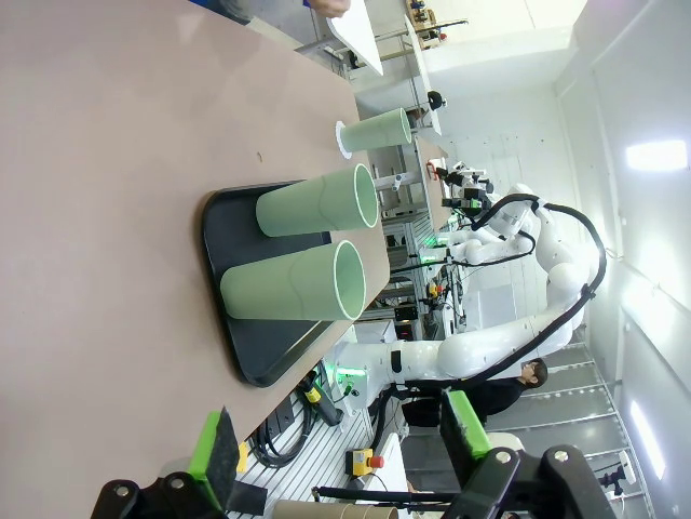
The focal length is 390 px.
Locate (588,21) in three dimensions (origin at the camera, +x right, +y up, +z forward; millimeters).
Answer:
(2634, 2601, 2924)

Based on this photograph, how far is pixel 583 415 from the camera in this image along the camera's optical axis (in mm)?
3355

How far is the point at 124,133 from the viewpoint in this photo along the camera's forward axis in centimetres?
33.4

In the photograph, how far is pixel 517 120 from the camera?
13.457 ft

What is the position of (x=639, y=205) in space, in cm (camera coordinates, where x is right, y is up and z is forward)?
(280.5, 57.9, 286.6)

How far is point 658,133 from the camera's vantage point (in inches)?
92.02

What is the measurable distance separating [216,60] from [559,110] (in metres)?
4.76

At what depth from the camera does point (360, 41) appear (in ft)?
4.25

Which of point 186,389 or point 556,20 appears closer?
point 186,389

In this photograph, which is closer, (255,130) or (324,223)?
(324,223)

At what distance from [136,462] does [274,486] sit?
0.51 m

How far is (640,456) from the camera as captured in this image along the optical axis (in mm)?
2744

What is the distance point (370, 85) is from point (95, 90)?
12.282 ft

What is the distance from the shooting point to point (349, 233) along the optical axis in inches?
36.78

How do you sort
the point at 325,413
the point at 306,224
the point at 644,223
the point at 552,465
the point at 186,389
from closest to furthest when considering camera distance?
the point at 552,465
the point at 186,389
the point at 306,224
the point at 325,413
the point at 644,223

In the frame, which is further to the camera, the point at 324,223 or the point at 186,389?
the point at 324,223

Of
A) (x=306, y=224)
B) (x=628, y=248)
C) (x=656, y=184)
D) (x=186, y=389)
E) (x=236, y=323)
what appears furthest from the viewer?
(x=628, y=248)

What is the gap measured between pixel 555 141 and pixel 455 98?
4.332ft

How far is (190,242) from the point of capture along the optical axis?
42.0 cm

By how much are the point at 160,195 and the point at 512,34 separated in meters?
4.37

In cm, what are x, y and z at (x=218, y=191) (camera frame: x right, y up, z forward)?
(-14.6, 9.2, 45.5)

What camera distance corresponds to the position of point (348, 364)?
102.6 cm

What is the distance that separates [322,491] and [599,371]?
15.078 feet
